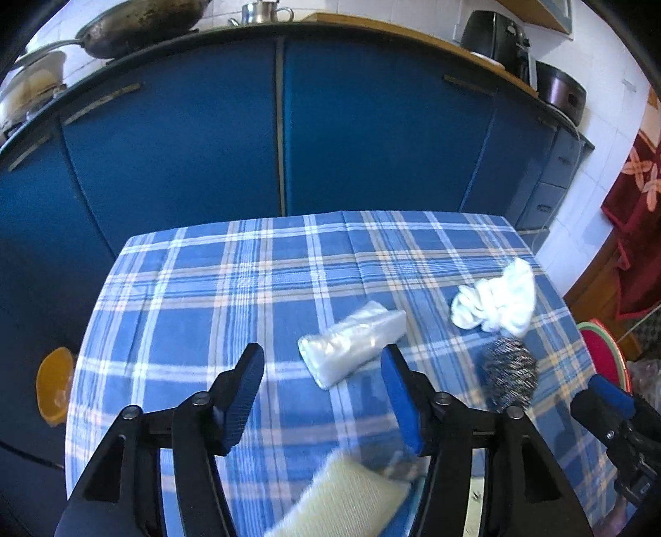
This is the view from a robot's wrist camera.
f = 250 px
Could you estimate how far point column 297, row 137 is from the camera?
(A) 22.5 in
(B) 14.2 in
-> (B) 14.2 in
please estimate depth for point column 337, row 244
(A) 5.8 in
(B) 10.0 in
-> (B) 10.0 in
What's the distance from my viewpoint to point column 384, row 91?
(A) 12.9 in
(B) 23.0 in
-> (A) 12.9 in
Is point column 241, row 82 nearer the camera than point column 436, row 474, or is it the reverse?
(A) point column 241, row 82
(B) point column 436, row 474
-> (B) point column 436, row 474
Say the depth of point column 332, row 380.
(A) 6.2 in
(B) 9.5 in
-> (A) 6.2 in
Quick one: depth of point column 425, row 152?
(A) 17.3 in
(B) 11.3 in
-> (A) 17.3 in
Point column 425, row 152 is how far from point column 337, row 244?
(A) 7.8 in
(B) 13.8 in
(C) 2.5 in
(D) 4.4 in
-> (B) 13.8 in
